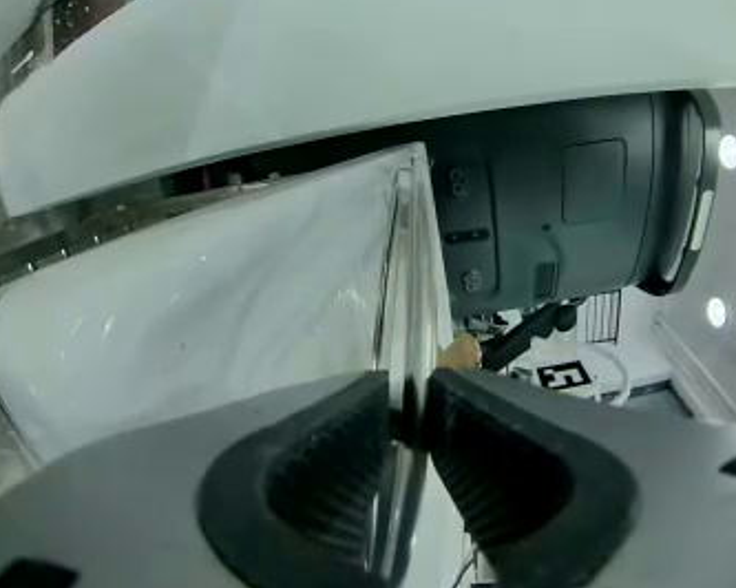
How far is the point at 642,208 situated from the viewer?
50.0 cm

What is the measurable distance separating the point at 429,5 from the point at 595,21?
0.459 ft

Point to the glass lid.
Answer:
[407, 255]

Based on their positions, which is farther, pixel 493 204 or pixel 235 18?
pixel 493 204

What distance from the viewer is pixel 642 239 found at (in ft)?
1.78

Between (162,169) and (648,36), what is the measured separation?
1.676 ft

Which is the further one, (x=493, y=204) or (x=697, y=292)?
(x=697, y=292)

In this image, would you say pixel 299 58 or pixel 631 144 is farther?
pixel 631 144

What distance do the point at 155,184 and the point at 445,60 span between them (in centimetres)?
56.4

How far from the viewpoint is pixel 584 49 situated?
182 mm

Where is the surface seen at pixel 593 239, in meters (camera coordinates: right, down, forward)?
(0.441, -0.086, 0.564)

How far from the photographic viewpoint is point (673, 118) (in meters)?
0.39

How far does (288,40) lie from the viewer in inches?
9.39

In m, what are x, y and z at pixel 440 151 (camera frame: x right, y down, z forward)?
(0.123, -0.238, 0.514)

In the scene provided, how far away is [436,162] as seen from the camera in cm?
52.8

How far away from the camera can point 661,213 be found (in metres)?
0.49

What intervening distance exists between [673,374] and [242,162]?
253.01 inches

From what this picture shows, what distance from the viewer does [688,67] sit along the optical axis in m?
0.16
